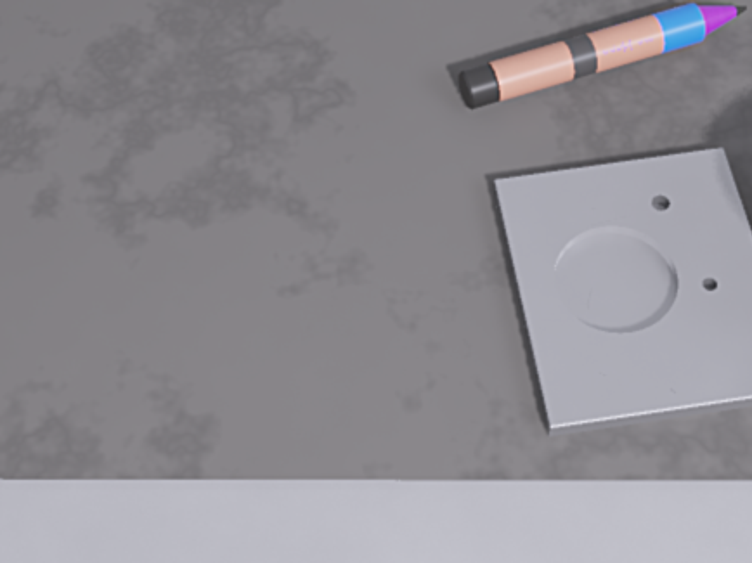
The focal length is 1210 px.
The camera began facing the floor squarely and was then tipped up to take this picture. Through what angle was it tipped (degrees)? 29
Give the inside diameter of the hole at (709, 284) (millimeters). 6
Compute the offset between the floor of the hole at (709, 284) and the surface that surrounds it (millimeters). 6
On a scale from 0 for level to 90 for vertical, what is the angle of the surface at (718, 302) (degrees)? 0
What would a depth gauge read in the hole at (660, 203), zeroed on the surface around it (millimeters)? 7
